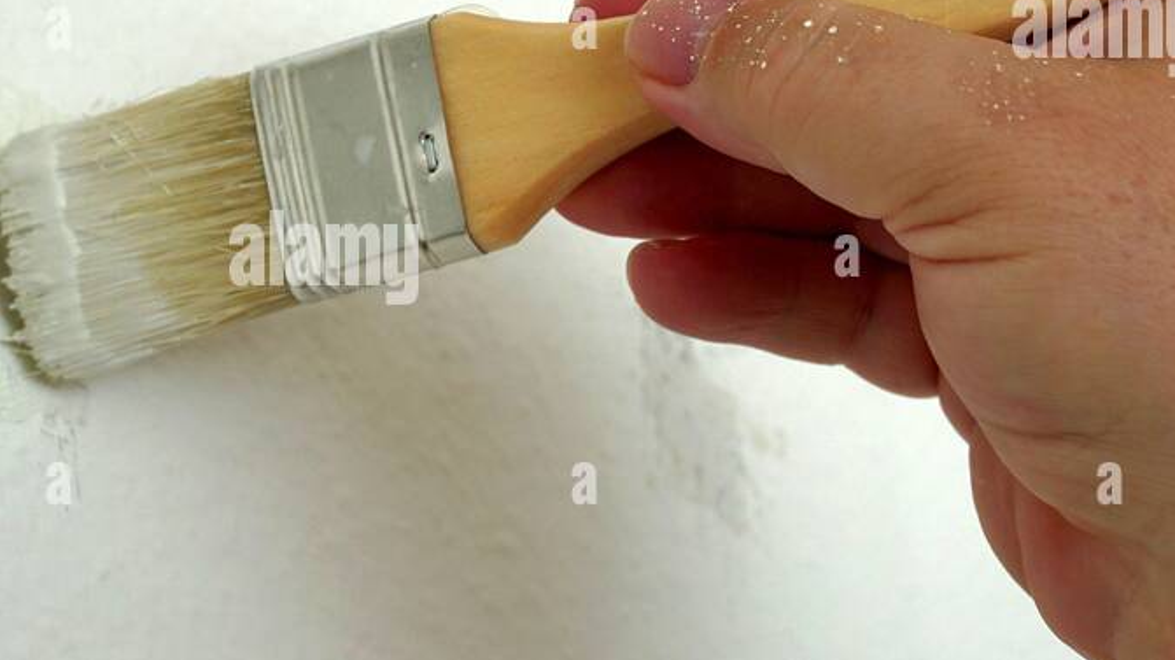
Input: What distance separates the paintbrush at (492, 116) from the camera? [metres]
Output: Around 0.433 metres.
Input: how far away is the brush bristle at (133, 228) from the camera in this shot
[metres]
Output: Around 0.446 metres.
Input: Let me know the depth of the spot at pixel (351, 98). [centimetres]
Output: Around 43.8 centimetres.
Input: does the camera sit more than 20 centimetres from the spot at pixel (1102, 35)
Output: Yes.
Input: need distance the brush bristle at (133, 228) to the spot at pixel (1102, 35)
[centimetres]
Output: Around 14.4 centimetres.
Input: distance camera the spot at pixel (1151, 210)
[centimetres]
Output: Around 39.5 centimetres.
